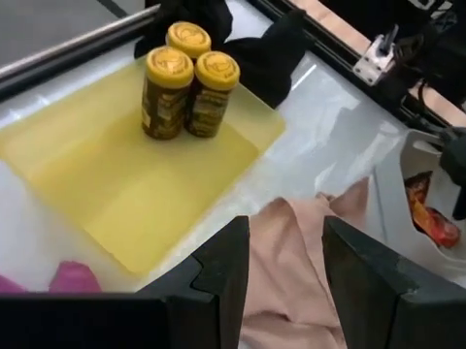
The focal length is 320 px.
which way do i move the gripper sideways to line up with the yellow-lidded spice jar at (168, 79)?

left

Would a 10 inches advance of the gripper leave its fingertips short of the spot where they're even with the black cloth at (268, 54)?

yes

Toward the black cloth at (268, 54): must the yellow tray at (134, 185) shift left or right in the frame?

right

